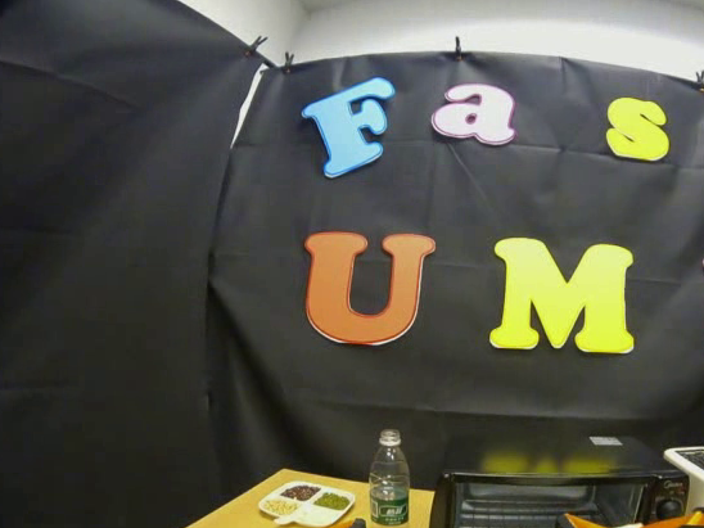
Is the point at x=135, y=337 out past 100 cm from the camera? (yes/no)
No
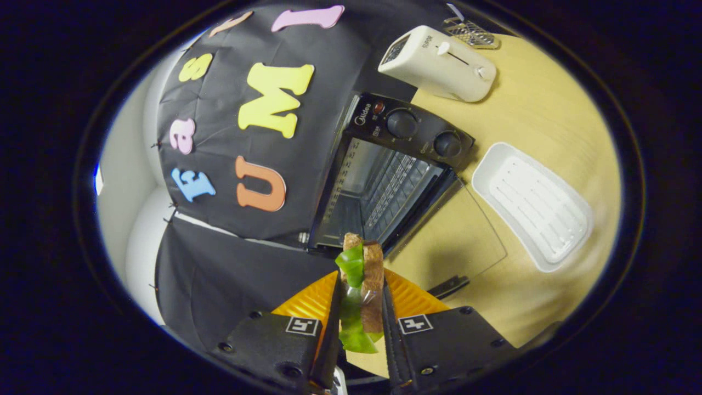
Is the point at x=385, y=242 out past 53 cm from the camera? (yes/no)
No
